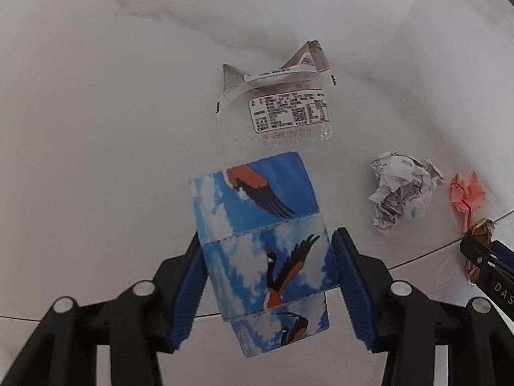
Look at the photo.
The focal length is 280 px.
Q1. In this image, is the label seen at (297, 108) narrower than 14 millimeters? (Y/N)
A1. N

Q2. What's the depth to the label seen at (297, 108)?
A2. Approximately 197 millimeters

